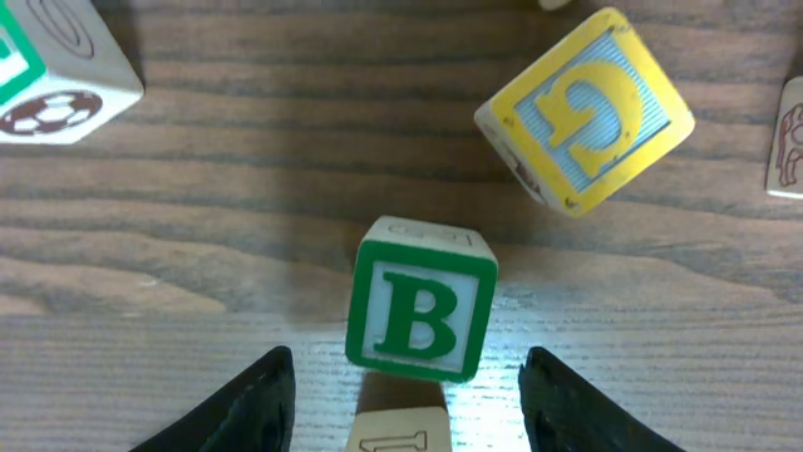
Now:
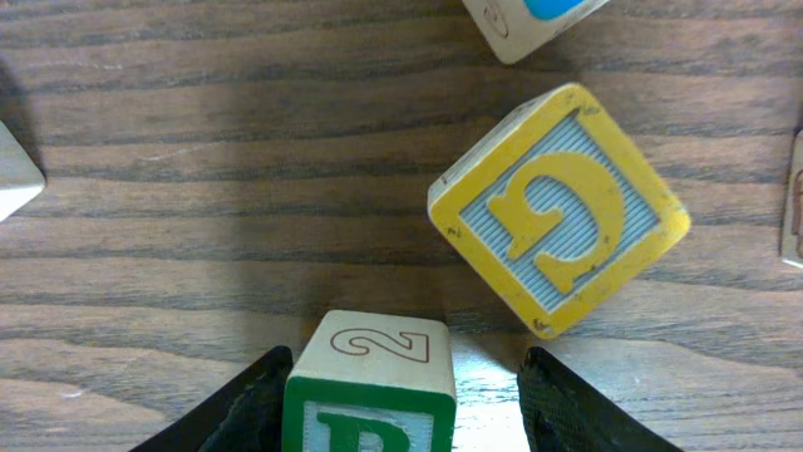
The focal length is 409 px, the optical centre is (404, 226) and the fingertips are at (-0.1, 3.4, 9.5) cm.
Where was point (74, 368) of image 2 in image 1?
[152, 259]
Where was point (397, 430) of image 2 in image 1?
[448, 289]
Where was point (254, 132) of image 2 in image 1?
[329, 57]
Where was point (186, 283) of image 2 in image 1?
[257, 188]
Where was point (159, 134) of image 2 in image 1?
[248, 56]
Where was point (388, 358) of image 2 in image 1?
[439, 240]
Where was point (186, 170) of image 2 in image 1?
[267, 88]
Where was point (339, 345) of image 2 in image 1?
[397, 231]
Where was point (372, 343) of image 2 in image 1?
[423, 232]
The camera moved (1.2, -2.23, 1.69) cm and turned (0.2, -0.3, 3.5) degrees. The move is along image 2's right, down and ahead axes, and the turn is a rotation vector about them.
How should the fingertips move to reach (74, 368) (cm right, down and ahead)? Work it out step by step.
Same point in image 1: (152, 259)
Lens distortion: small
Without the rotation = (152, 259) rotated by (-0.2, 0.3, -3.5) degrees = (157, 276)
Disparity in y = 276 − 368 = -92 px
Pixels from centre = 276 − 226 = 50 px
Depth = (focal length × move down − pixels from centre × move ahead) / disparity = (409 × (-2.23) − 50 × 1.69) / (-92) = (-912.07 − 84.5) / (-92) = -996.57 / (-92) = 10.8 cm
Right of the camera = (x − centre x) × depth / focal length = (74 − 404) × 10.8 / 409 = -8.7 cm
Down from the camera = (y − centre y) × depth / focal length = (368 − 226) × 10.8 / 409 = 3.7 cm
Offset = (right, down, depth) − fingertips = (-8.7, 3.7, 10.8) − (-0.1, 3.4, 9.5) = (-8.6, 0.3, 1.3) cm
Would the fingertips close on that exact spot? no
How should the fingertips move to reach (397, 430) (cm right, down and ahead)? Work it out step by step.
Same point in image 1: (448, 289)
Lens distortion: small
Without the rotation = (448, 289) rotated by (-0.2, 0.3, -3.5) degrees = (454, 288)
Disparity in y = 288 − 430 = -142 px
Pixels from centre = 288 − 226 = 62 px
Depth = (focal length × move down − pixels from centre × move ahead) / disparity = (409 × (-2.23) − 62 × 1.69) / (-142) = (-912.07 − 104.78) / (-142) = -1016.85 / (-142) = 7.2 cm
Right of the camera = (x − centre x) × depth / focal length = (397 − 404) × 7.2 / 409 = -0.1 cm
Down from the camera = (y − centre y) × depth / focal length = (430 − 226) × 7.2 / 409 = 3.6 cm
Offset = (right, down, depth) − fingertips = (-0.1, 3.6, 7.2) − (-0.1, 3.4, 9.5) = (0.0, 0.2, -2.3) cm
Would the fingertips close on that exact spot? yes
